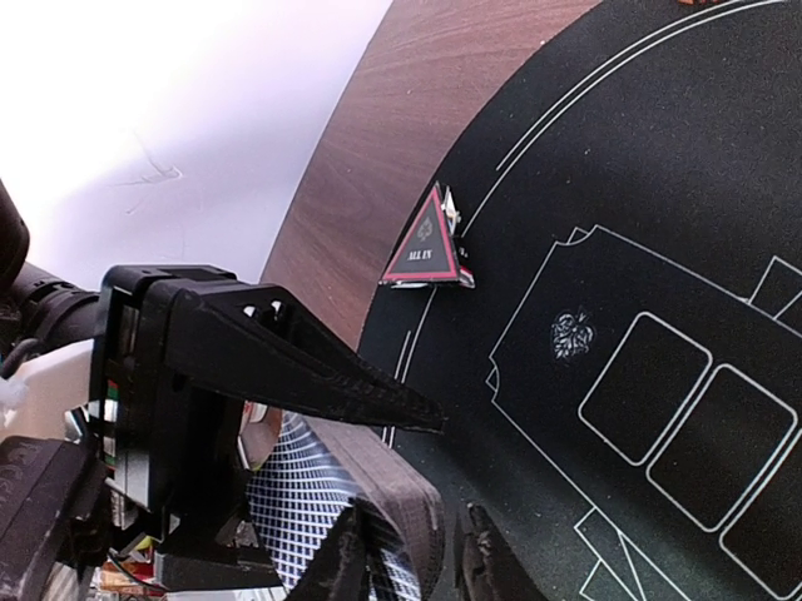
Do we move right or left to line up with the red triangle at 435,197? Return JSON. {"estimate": "right"}
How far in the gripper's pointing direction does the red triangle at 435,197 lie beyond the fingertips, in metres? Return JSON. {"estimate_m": 0.169}
